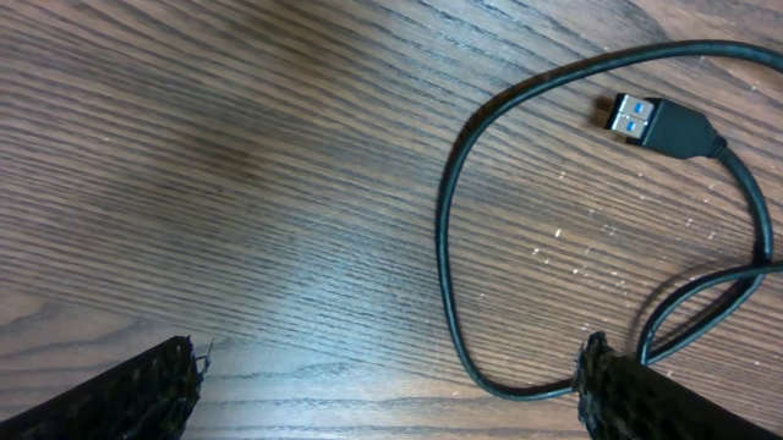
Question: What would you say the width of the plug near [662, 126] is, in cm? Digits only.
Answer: 1.6

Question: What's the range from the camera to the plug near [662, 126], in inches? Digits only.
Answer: 5.0

